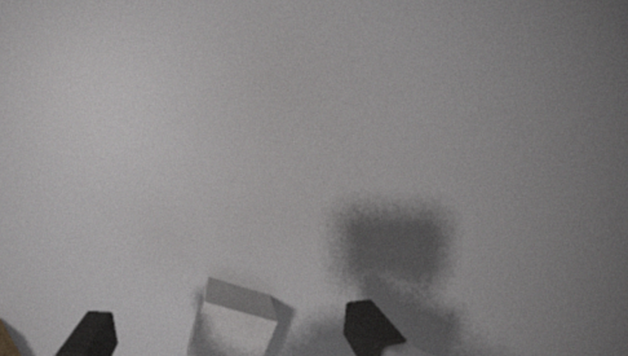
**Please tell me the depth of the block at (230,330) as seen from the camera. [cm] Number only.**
14.5

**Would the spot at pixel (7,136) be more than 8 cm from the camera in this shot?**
Yes.

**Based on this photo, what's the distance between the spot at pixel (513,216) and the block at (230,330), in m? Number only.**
0.186

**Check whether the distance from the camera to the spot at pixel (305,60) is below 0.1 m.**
No.

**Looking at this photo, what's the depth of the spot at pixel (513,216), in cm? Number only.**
21.7

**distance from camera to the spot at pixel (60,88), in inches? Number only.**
5.9

